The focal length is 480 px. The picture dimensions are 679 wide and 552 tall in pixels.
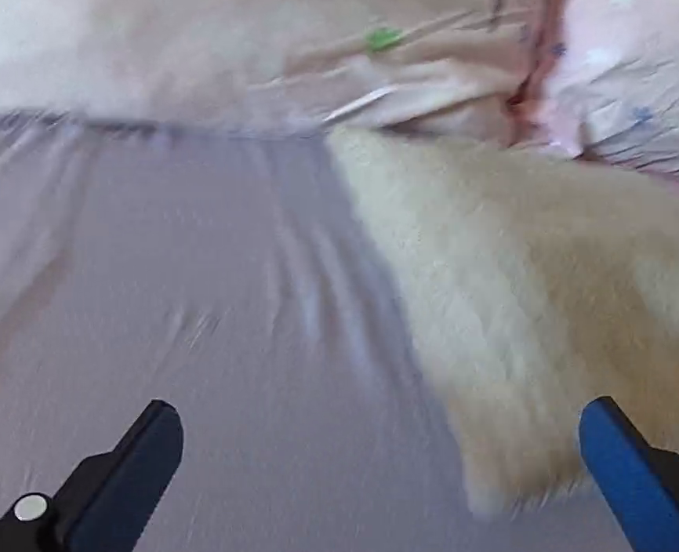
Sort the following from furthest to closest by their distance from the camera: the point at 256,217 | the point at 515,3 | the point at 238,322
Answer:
the point at 515,3 → the point at 256,217 → the point at 238,322

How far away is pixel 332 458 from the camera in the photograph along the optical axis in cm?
16.8

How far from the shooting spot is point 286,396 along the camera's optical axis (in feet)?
0.60

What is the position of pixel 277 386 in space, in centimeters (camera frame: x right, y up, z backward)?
(-2.5, -4.4, -18.6)

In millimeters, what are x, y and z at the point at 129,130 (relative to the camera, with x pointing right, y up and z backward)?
(-150, 101, -307)

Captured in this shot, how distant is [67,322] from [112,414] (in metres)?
0.05

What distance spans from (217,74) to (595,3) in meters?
0.30

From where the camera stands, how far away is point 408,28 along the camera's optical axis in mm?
296

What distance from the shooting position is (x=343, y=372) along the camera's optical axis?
0.648 ft

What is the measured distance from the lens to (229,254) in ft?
0.78

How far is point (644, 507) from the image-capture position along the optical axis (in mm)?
69

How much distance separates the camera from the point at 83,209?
0.796 feet

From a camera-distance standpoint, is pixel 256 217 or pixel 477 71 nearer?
pixel 256 217

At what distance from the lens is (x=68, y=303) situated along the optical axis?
19.5 cm

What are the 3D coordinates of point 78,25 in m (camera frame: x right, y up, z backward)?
(-0.173, 0.160, -0.248)

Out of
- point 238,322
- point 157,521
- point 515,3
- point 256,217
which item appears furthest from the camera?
point 515,3

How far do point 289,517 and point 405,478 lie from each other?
0.05 metres

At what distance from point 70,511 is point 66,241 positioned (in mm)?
193

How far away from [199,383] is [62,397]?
58 millimetres

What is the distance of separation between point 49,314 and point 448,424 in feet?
0.59

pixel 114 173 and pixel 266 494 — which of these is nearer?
pixel 266 494

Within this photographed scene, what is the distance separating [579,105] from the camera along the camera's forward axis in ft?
1.13

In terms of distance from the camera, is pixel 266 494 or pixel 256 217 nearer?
pixel 266 494
